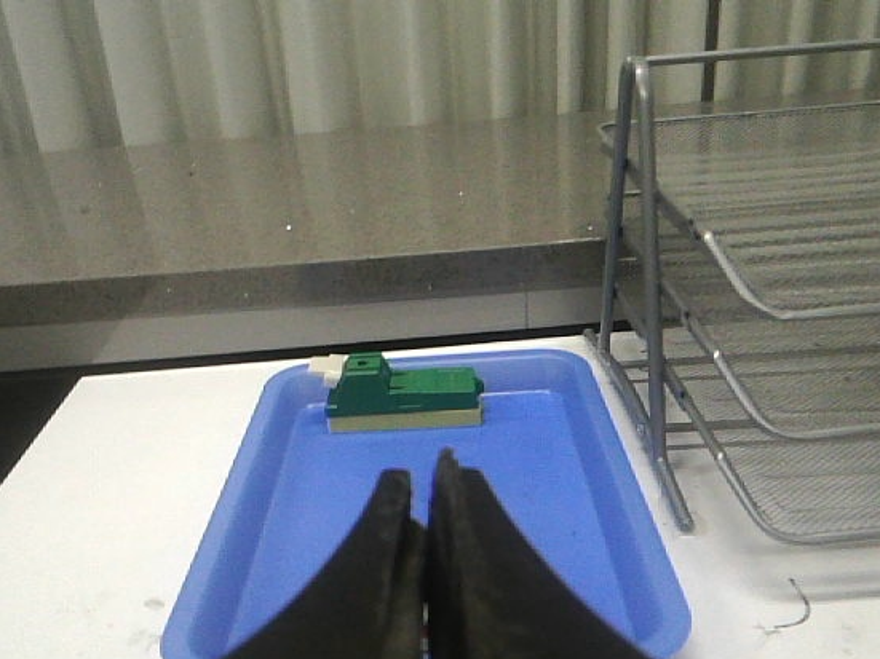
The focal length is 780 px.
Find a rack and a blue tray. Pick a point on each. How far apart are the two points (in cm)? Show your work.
Rack: at (781, 238), depth ~ 48.4 cm
Blue tray: at (548, 450), depth ~ 56.2 cm
Offset in the image plane ~ 19.3 cm
Depth offset = 56.2 - 48.4 = 7.8 cm
Distance = sqrt(offset in the image plane**2 + depth offset**2) = sqrt(19.3**2 + 7.8**2) = 20.8 cm
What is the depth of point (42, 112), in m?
1.22
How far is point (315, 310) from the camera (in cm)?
72.3
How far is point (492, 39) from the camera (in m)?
1.18
